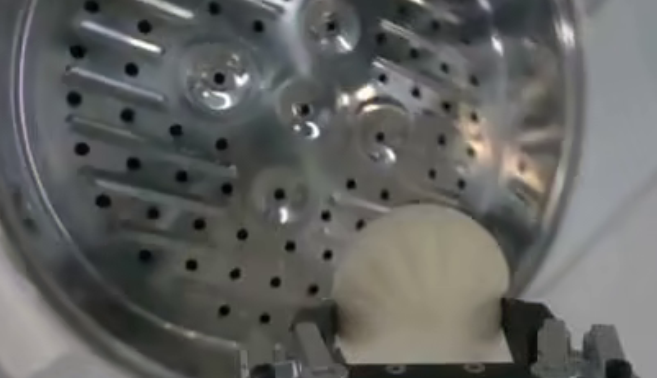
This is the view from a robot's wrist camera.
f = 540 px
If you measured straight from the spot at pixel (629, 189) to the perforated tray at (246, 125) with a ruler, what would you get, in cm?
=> 47.3 centimeters.
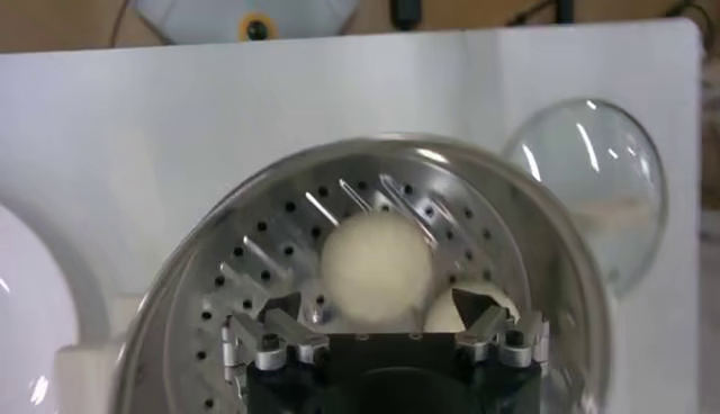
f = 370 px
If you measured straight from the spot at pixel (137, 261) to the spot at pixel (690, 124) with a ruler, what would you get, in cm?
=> 75.1 centimeters.
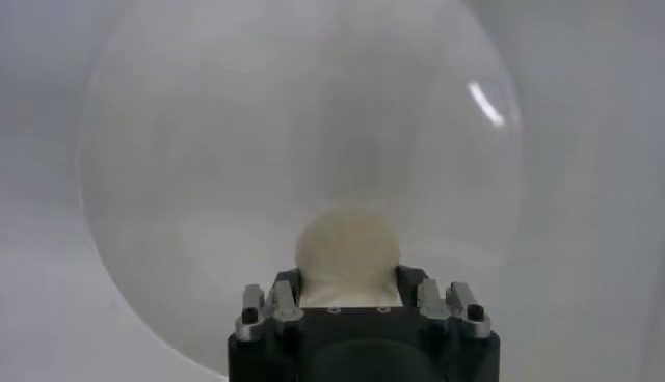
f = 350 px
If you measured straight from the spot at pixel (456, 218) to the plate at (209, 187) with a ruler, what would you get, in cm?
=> 21.2 centimeters.
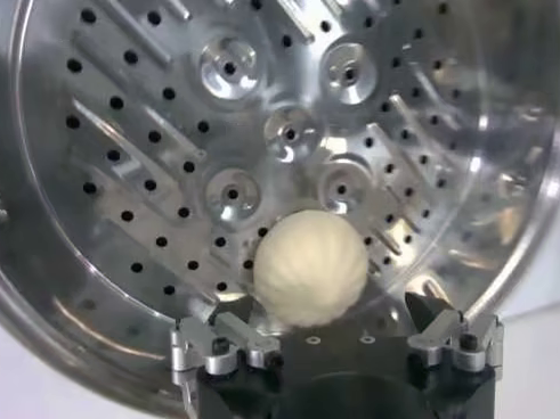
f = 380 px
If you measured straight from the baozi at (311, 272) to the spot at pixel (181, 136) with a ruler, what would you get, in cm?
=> 10.8 centimeters.
